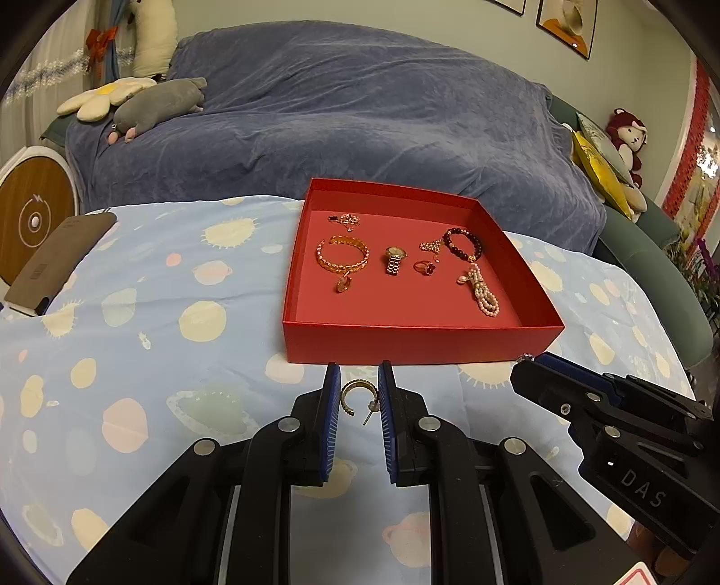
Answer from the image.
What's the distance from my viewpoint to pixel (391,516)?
13.6 centimetres.

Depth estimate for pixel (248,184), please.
71.3 centimetres.

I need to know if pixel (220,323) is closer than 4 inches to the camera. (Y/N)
N.

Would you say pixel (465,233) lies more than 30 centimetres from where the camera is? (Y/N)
Y.

